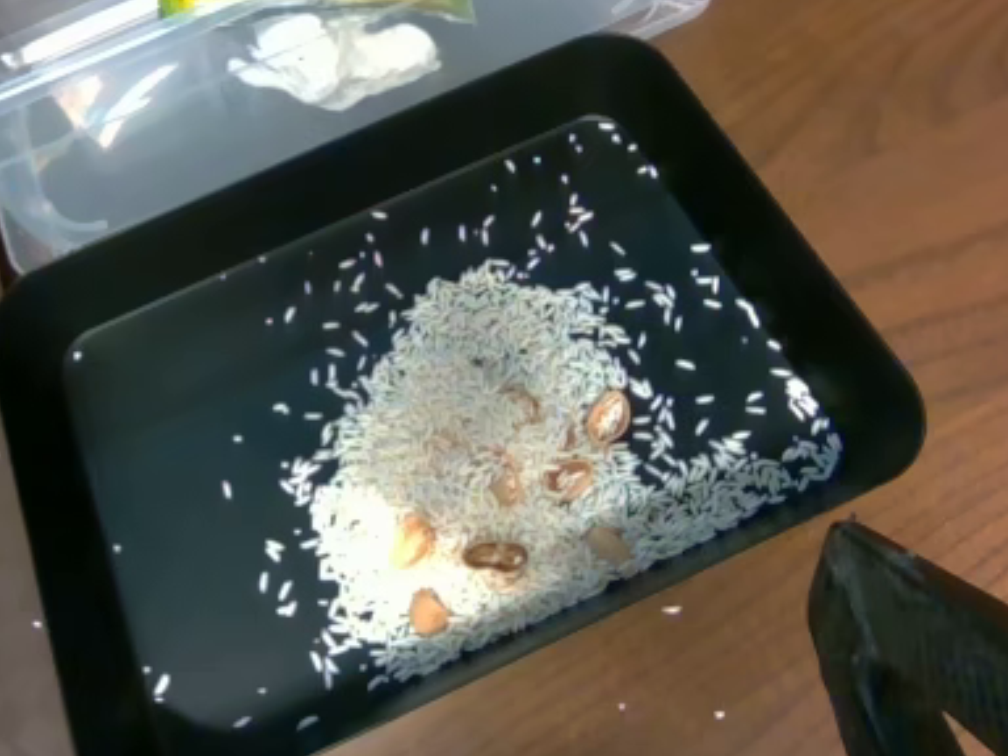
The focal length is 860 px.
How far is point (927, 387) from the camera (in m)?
0.286
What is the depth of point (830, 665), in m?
0.092
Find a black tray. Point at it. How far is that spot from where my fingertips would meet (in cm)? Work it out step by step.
Where the fingertips would meet: at (378, 595), depth ≈ 9.5 cm
Black tray: at (164, 300), depth ≈ 33.7 cm
Ahead = object depth - fingertip depth = 33.7 - 9.5 = 24.2 cm
Right of the fingertips ≈ -8.5 cm
Down from the fingertips ≈ -2.8 cm
Straight-line distance = √(ahead² + right² + down²) = √(24.2² + (-8.5)² + (-2.8)²) = 25.8 cm
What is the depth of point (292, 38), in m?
0.324
